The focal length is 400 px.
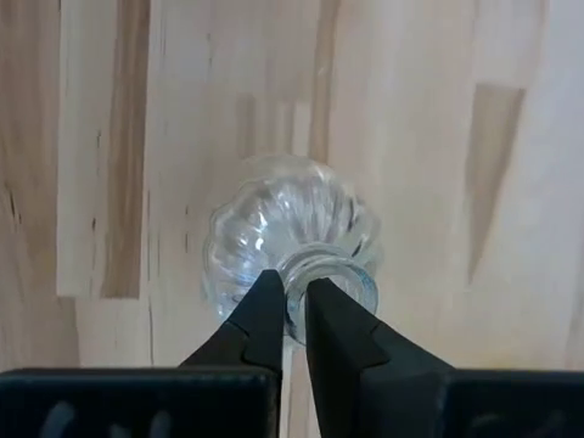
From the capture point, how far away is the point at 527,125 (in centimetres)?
24.1

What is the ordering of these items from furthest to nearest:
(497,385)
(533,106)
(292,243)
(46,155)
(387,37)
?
(533,106)
(387,37)
(46,155)
(292,243)
(497,385)

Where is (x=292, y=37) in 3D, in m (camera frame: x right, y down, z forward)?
(0.000, -0.097, 0.211)

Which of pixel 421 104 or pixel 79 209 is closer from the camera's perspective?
pixel 79 209

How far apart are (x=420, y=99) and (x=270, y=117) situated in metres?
0.086

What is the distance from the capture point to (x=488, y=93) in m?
0.235

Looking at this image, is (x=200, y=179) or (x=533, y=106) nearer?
(x=200, y=179)

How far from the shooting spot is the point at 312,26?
21.2 cm

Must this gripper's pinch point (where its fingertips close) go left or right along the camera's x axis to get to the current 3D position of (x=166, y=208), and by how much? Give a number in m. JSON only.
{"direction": "left", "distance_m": 0.069}

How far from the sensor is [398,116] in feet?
0.742

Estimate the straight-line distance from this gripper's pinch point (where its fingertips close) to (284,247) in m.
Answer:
0.019

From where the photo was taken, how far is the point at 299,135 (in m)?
0.217

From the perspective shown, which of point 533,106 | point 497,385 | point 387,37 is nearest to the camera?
point 497,385

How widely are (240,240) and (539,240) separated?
207mm

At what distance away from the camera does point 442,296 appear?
0.796ft

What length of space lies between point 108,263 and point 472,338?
220 mm

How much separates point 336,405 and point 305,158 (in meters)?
0.161

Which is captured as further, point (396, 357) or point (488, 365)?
point (488, 365)

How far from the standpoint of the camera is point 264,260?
0.407 ft

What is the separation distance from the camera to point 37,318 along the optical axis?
200mm

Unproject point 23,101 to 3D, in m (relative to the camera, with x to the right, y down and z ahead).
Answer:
(-0.137, -0.060, 0.189)

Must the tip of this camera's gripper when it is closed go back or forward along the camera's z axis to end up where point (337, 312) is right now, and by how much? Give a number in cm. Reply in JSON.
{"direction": "back", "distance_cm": 3.0}

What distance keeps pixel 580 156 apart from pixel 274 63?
192 millimetres

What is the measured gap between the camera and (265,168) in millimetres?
214

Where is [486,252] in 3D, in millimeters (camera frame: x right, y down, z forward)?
(116, 20, 245)

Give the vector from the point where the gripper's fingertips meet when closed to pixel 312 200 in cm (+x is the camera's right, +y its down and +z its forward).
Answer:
(0.5, -2.6, 2.2)
